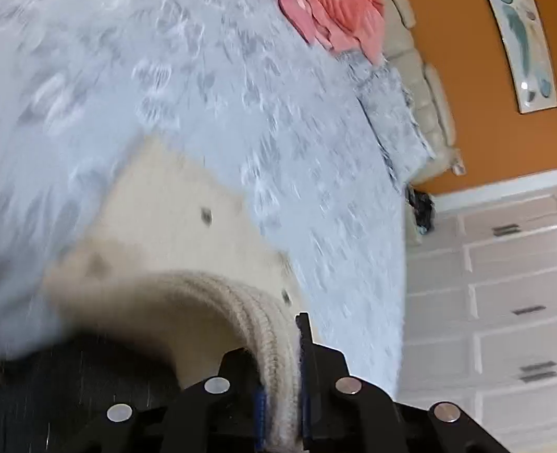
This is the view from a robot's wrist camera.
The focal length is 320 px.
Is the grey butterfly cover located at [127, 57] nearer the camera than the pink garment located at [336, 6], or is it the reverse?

the grey butterfly cover

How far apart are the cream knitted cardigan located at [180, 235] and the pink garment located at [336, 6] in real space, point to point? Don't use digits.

fifty-six inches

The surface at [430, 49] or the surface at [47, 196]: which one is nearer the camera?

the surface at [47, 196]

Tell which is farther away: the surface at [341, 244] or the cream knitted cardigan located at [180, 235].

the surface at [341, 244]

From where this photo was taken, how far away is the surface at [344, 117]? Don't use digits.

forty-nine inches

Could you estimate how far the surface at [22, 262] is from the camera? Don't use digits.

ten inches

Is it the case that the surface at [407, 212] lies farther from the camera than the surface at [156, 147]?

yes

